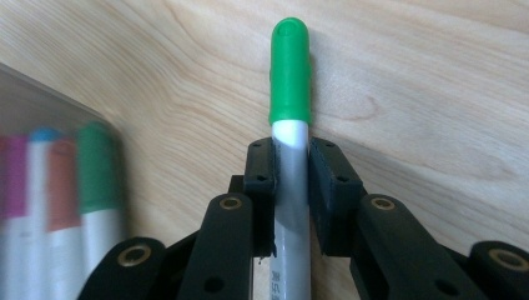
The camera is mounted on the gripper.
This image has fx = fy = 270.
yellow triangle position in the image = Not in frame
